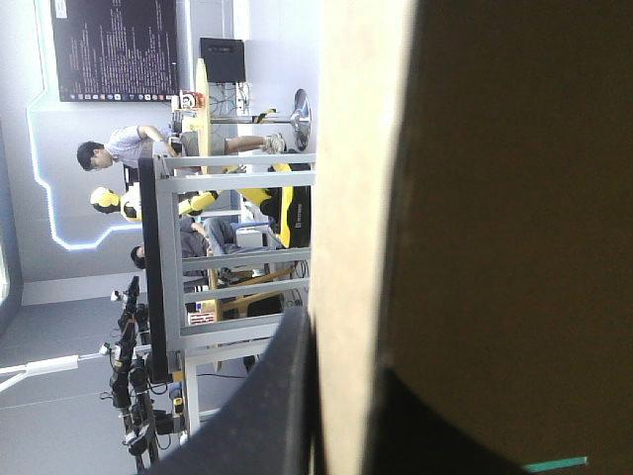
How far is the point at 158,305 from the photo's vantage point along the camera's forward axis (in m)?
1.799

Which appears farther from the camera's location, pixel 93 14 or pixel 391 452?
pixel 93 14

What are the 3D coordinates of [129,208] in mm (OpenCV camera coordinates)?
(-1269, -36, 3396)

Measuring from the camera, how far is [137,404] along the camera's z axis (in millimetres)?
2005

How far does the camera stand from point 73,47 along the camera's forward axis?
5.052m

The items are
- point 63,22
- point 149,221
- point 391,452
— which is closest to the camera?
point 391,452

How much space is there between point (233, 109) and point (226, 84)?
287mm

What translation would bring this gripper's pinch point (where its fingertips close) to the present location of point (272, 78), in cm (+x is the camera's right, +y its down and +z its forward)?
(-35.7, -122.5, 420.8)

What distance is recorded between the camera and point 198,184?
1707 millimetres

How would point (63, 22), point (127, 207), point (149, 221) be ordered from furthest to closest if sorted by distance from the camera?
1. point (63, 22)
2. point (127, 207)
3. point (149, 221)

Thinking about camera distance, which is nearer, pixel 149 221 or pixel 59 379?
pixel 149 221

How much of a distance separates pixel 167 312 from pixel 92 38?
14.006 ft

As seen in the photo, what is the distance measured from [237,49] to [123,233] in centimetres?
245.9

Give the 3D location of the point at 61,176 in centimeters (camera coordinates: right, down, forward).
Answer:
(-272.2, -40.1, 535.6)

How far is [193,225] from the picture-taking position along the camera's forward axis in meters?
4.632

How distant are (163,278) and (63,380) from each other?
3473mm

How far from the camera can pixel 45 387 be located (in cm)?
442.4

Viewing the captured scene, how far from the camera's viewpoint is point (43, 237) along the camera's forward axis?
216.46 inches

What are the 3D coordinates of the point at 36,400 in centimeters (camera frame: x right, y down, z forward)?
(-239.6, 162.1, 428.3)

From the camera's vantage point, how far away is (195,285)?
4.001 m

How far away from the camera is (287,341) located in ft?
0.316

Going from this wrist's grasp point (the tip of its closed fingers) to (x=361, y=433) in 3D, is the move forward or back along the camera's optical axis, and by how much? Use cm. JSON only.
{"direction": "back", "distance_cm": 5.3}

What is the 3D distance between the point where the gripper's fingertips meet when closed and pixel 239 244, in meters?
4.686

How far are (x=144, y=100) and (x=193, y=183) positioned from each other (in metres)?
4.042

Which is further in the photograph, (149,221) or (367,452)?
(149,221)

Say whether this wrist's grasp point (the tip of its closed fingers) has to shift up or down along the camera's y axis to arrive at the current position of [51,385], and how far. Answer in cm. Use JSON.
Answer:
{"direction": "down", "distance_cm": 151.8}

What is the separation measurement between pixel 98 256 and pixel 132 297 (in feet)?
12.056
